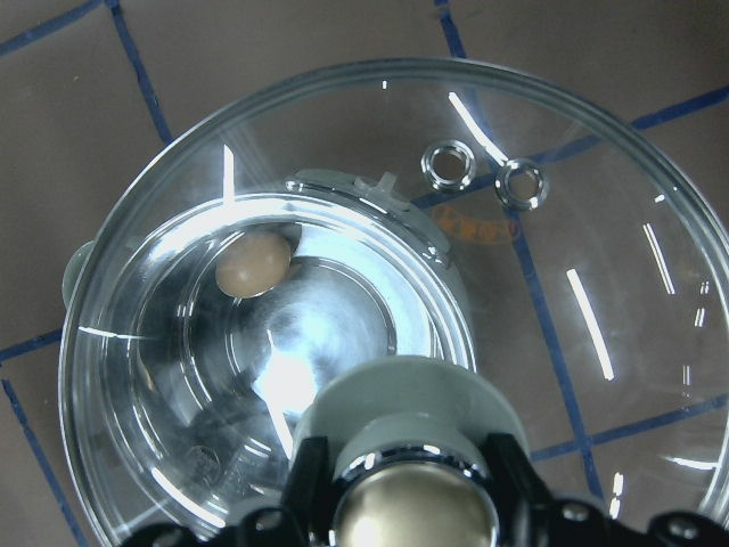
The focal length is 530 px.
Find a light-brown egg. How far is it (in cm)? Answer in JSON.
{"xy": [254, 262], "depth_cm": 36.8}
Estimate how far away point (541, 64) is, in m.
0.392
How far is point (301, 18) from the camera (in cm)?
40.3
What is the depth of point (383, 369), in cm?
16.1
